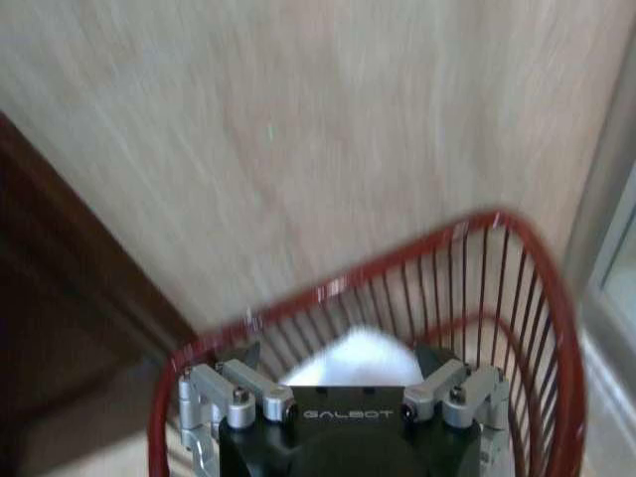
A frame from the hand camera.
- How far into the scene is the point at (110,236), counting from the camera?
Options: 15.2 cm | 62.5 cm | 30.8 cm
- 30.8 cm
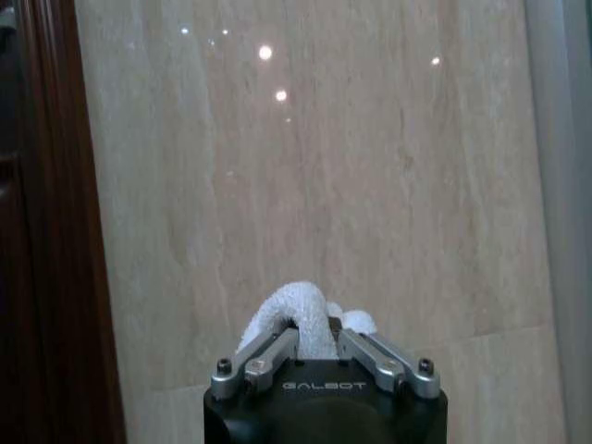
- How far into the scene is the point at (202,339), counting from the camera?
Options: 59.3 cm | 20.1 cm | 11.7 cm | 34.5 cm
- 34.5 cm
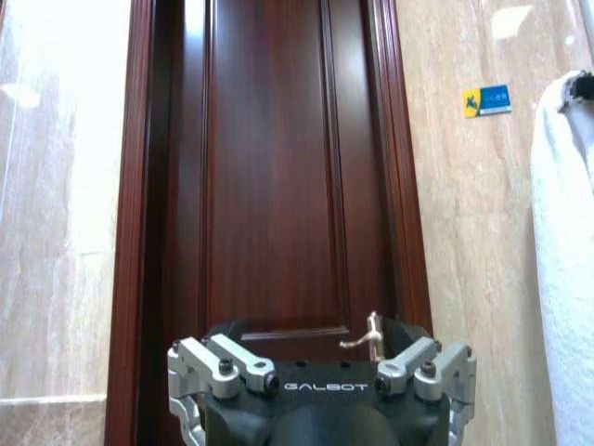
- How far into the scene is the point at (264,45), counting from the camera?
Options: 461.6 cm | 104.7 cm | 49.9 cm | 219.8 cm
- 104.7 cm
